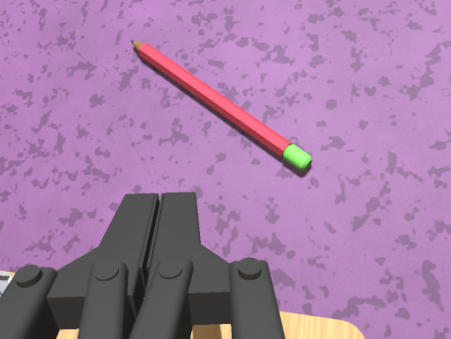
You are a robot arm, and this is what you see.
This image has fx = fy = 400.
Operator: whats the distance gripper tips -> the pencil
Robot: 2.9in.
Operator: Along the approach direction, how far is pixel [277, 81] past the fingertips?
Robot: 3.2in.
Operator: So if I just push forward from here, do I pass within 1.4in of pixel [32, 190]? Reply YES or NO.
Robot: NO.
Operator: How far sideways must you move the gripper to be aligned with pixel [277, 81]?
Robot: Right 1.6in.
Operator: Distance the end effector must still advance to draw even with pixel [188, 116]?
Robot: 3.1in.
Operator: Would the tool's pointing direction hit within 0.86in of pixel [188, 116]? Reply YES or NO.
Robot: YES.
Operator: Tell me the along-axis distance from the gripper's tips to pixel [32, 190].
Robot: 2.8in.
